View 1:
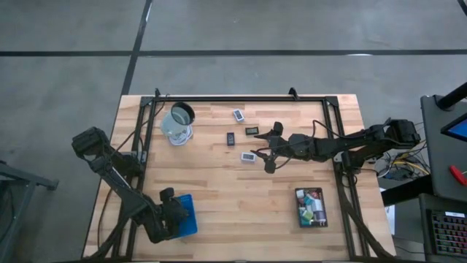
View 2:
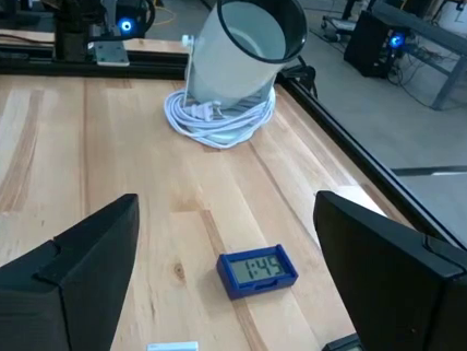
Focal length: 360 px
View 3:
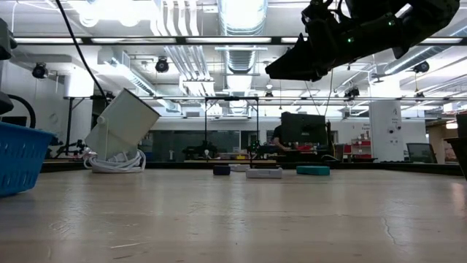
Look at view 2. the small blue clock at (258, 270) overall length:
6.3 cm.
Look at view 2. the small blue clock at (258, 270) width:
3.7 cm.
